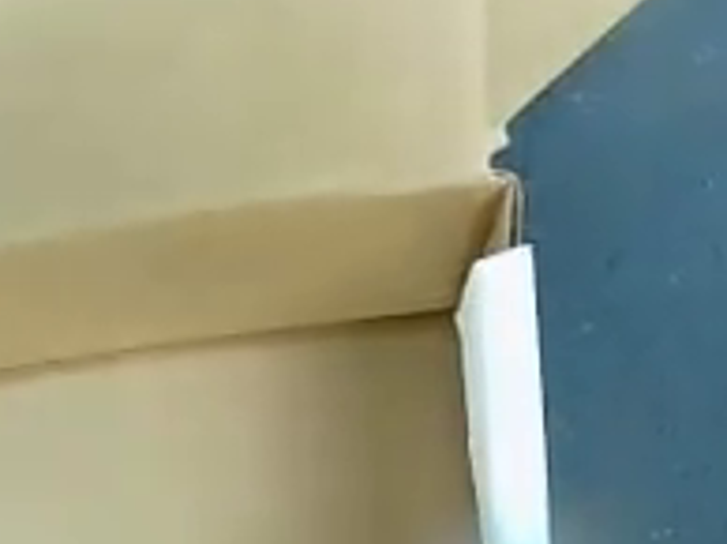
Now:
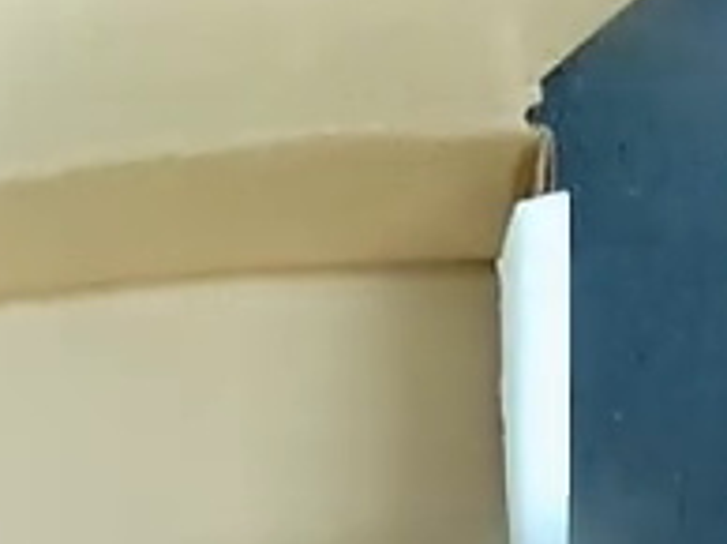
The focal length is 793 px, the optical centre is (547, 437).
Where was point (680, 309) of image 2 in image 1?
[649, 322]
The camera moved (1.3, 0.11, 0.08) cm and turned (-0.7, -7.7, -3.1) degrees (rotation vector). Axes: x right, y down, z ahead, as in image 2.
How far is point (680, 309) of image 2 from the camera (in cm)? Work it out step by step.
In image 1: (649, 322)
Lens distortion: small
Without the rotation = (649, 322) rotated by (0.7, 7.7, 3.1) degrees = (767, 318)
Parallax in x = 767 - 680 = 87 px
Pixels from centre = 767 - 547 = 220 px
Depth = (focal length * move right - pixels from centre * move ahead) / parallax = (793 * 1.3 - 220 * 0.08) / 87 = (1030.9 - 17.6) / 87 = 1013.3 / 87 = 11.6 cm
